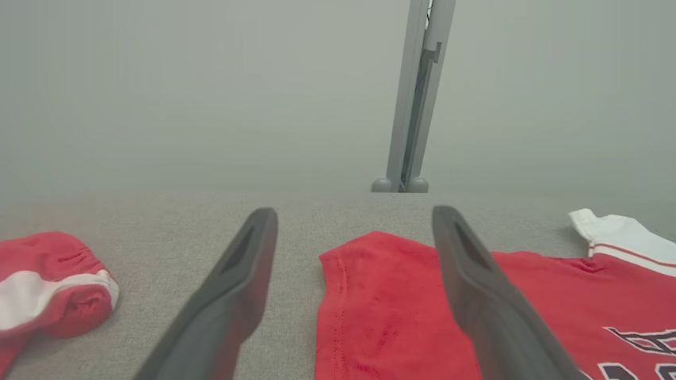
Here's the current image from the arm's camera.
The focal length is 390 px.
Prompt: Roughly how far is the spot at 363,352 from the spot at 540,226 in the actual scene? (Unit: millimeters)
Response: 279

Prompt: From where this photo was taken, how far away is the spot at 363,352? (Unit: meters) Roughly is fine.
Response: 0.25

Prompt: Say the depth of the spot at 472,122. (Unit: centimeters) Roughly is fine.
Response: 72

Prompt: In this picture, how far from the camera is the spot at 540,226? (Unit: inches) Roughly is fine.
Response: 17

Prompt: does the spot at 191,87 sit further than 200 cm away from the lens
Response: No.

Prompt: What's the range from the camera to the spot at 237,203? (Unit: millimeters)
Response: 434

